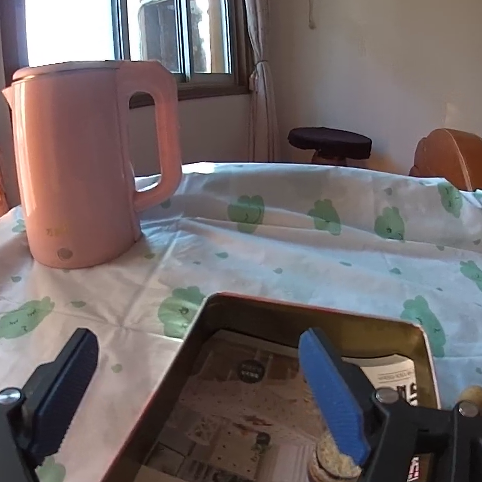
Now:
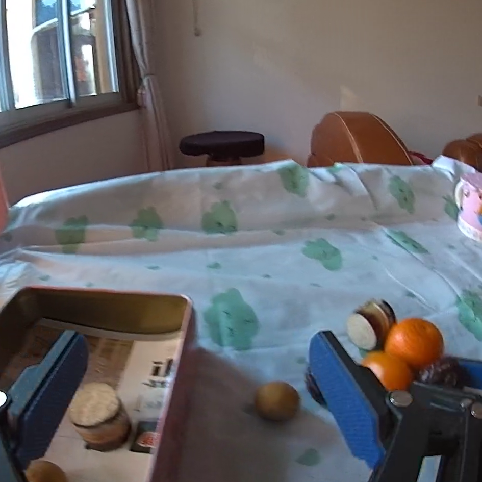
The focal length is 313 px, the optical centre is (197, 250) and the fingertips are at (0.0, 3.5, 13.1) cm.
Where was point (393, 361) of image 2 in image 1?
out of view
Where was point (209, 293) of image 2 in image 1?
[401, 297]
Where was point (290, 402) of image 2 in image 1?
out of view
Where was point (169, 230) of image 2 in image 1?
[348, 227]
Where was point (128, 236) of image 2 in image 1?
[310, 226]
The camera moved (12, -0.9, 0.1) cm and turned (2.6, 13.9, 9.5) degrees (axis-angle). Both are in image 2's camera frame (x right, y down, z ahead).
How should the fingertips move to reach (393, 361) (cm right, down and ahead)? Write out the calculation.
Match in image 1: out of view, so can't triangulate
Depth by eye ≈ 15.7 cm
Right of the camera ≈ 12.2 cm
Down from the camera ≈ 6.9 cm
From the fingertips = (right, down, depth) − fingertips = (12.2, 6.9, 15.7) − (0.0, 3.5, 13.1) = (12.2, 3.4, 2.6) cm
Between the fingers? no
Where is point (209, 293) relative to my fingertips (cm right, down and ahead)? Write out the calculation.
Match in image 1: (401, 297)
Lens distortion: too large to triangulate
Depth by eye ≈ 27.9 cm
Right of the camera = (x − centre x) × depth ÷ focal length = (209 − 197) × 27.9 ÷ 313 = 1.1 cm
Down from the camera = (y − centre y) × depth ÷ focal length = (293 − 250) × 27.9 ÷ 313 = 3.8 cm
From the fingertips = (right, down, depth) − fingertips = (1.1, 3.8, 27.9) − (0.0, 3.5, 13.1) = (1.1, 0.3, 14.8) cm
Between the fingers? no
